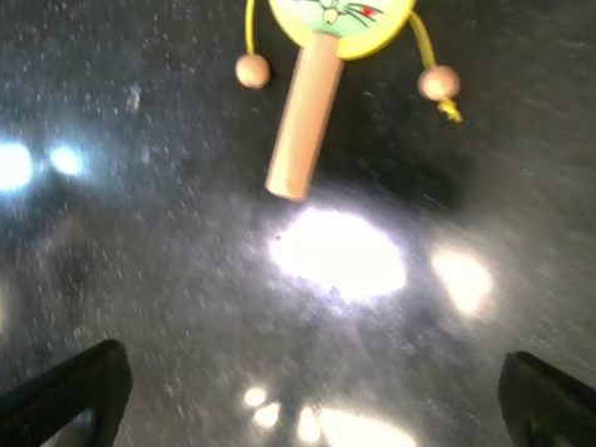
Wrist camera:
### the wooden handle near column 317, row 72 relative to the jaws, all three axes please
(A) left 0.00 m, down 0.06 m, forward 0.07 m (B) left 0.00 m, up 0.06 m, forward 0.07 m
B

### In the direction the gripper is pointing, how far off is the rattle?
(A) 0.07 m (B) 0.15 m
A

### how much sideways and how much vertical for the gripper to target the rattle
(A) right 0.00 m, up 0.07 m (B) right 0.00 m, down 0.07 m
A

